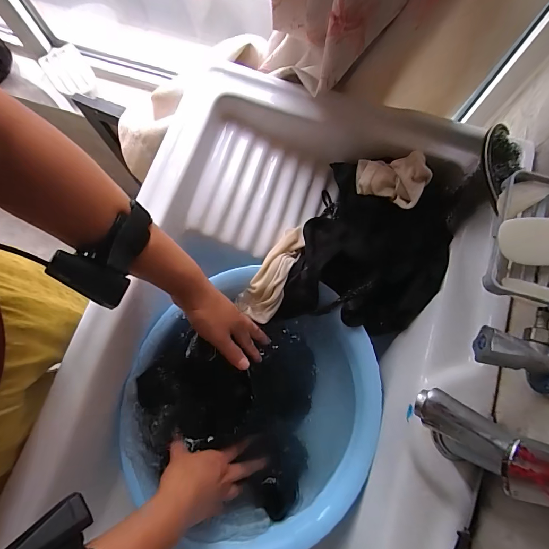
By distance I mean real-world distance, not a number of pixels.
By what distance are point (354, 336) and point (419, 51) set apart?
389 millimetres

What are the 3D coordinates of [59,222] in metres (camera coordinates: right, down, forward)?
(-0.200, -0.049, 0.320)

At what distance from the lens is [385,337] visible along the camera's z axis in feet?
1.71

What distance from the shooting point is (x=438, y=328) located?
44.8 cm

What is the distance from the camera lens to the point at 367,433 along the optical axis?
0.48 m

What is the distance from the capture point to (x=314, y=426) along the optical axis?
0.53 m

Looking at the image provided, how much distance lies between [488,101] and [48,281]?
2.630 ft

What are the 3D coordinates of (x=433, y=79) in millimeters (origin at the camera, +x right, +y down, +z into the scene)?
(221, -270, 478)

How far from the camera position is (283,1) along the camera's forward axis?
16.07 inches

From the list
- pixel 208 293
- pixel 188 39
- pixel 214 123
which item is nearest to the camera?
pixel 208 293

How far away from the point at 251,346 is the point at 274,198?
9.60 inches

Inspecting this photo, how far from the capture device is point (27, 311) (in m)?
0.38

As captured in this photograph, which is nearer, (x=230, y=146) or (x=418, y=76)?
(x=418, y=76)

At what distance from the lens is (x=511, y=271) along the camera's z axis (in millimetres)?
335

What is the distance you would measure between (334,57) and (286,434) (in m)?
0.49

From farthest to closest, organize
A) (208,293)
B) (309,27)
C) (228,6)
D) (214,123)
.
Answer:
1. (228,6)
2. (214,123)
3. (309,27)
4. (208,293)

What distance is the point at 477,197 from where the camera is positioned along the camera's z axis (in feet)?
1.43

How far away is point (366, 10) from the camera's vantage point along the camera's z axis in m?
0.34

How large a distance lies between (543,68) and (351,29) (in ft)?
1.25

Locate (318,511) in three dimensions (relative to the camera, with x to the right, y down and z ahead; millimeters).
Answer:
(60, 318, 462)

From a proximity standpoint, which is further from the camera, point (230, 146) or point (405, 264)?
point (230, 146)

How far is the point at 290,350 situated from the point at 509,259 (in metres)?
0.30

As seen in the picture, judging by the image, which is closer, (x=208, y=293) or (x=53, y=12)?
(x=208, y=293)
